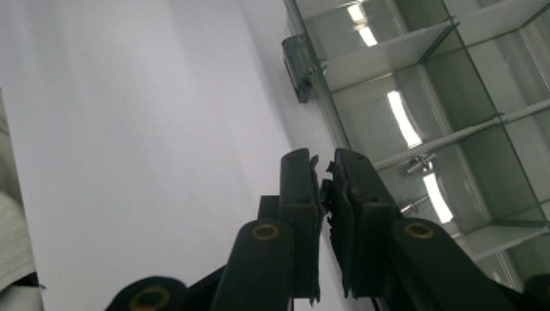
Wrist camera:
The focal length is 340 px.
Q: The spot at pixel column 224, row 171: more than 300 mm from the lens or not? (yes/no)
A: No.
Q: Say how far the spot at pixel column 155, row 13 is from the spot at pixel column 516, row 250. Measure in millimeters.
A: I'd say 231 mm.
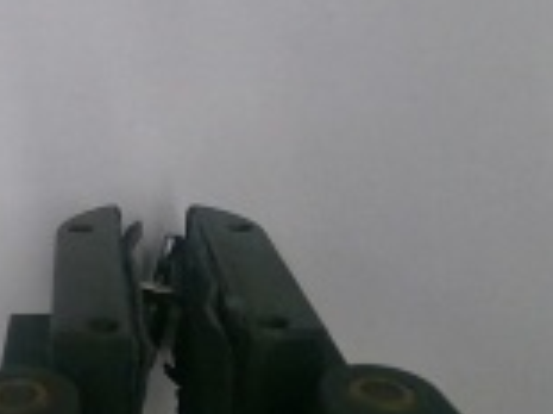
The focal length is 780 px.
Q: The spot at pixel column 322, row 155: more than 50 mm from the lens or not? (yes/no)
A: Yes.
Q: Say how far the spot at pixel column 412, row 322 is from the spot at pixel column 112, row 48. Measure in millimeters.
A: I'd say 59 mm.
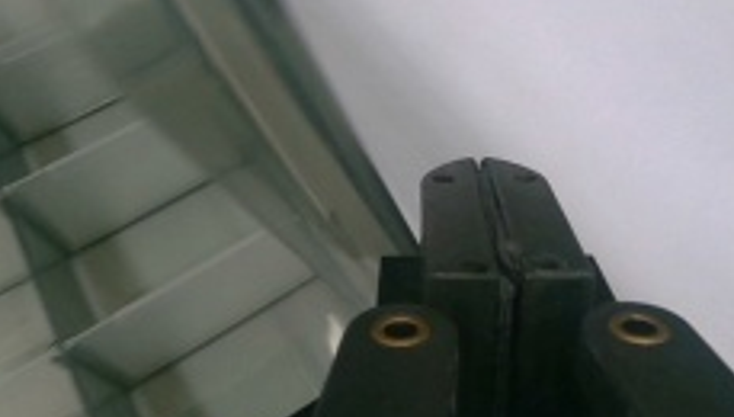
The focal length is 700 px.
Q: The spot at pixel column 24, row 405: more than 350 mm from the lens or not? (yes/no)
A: No.
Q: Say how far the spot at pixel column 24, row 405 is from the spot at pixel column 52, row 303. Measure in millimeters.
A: I'd say 43 mm.
